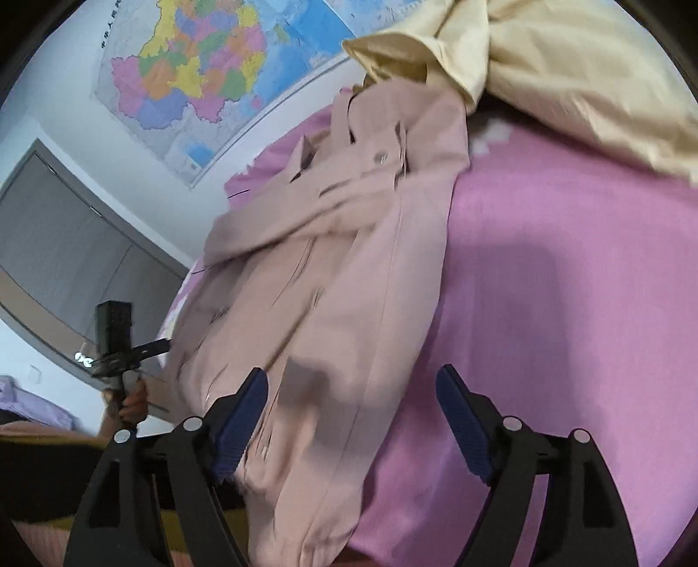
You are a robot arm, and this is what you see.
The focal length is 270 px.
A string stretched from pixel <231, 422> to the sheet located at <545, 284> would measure 154mm.
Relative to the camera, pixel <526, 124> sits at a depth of 184mm.
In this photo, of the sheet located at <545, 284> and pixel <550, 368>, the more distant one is the sheet located at <545, 284>.
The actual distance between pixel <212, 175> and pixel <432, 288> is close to 852mm.
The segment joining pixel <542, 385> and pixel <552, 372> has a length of 8mm.
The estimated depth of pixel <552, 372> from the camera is 92mm.
